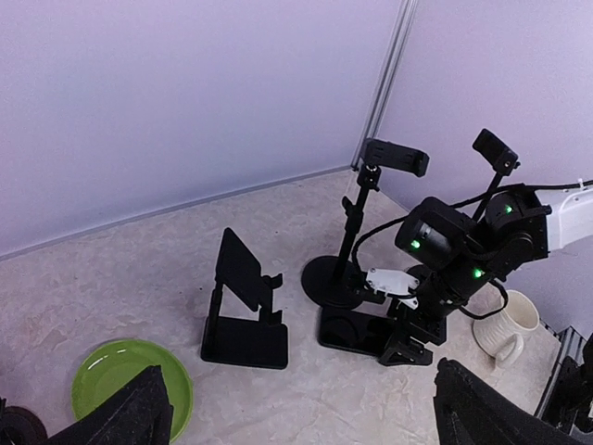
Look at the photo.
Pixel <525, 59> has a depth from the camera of 51.4 centimeters.
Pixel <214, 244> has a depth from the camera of 55.7 centimeters.
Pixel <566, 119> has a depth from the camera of 48.4 centimeters.
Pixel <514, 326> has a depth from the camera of 42.6 centimeters.
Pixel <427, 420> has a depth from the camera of 36.7 centimeters.
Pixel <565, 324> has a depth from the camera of 56.5 centimeters.
